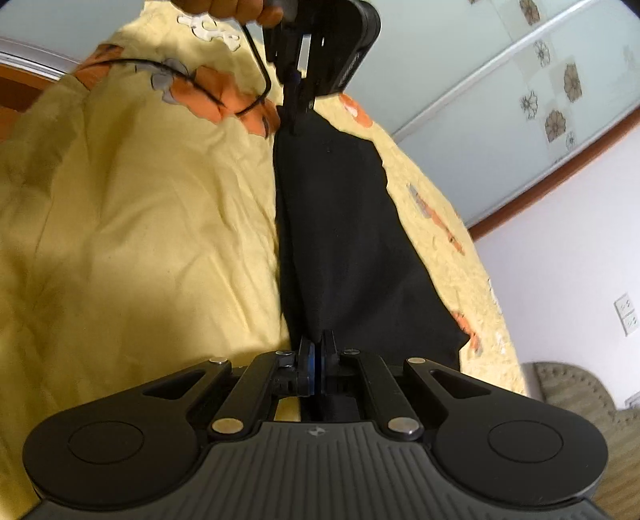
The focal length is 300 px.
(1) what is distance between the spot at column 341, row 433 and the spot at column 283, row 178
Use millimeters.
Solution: 190 millimeters
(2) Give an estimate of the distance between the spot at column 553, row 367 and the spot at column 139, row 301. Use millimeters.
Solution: 1500 millimeters
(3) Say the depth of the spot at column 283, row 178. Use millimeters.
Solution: 211 millimeters
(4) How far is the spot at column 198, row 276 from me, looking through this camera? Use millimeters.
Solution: 126 millimeters
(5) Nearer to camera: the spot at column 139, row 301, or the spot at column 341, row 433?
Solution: the spot at column 341, row 433
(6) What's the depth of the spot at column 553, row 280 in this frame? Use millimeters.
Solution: 1152 millimeters
